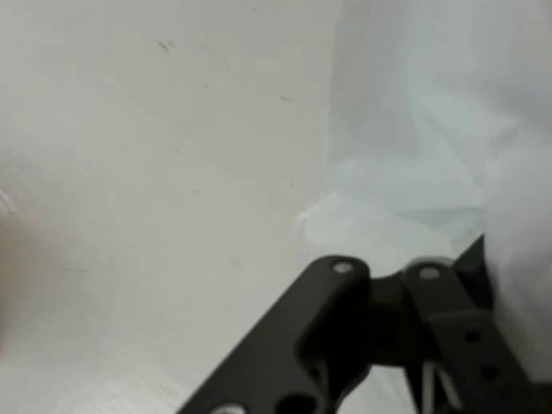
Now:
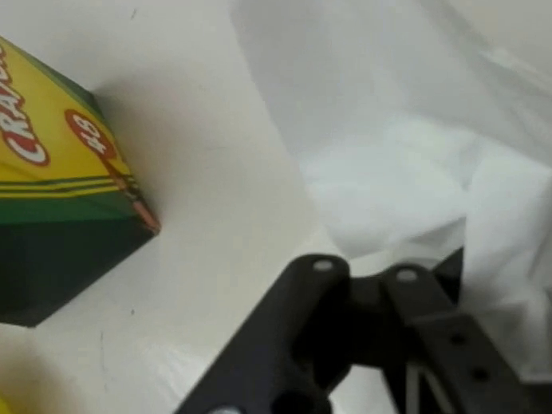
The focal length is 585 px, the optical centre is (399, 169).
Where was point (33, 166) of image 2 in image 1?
out of view
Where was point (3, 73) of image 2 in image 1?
out of view
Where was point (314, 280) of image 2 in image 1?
on the gripper
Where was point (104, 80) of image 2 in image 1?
out of view
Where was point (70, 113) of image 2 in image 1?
out of view
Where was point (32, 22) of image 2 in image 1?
out of view
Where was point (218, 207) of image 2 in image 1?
[70, 342]
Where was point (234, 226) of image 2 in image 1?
[88, 366]
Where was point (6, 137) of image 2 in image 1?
out of view
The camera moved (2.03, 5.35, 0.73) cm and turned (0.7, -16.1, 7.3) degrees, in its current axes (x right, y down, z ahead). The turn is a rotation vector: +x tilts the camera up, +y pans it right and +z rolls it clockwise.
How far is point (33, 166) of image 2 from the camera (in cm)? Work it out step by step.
In image 1: out of view, so can't triangulate
Depth ≈ 15.7 cm
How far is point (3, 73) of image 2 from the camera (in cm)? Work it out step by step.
In image 1: out of view, so can't triangulate
Depth ≈ 17.7 cm
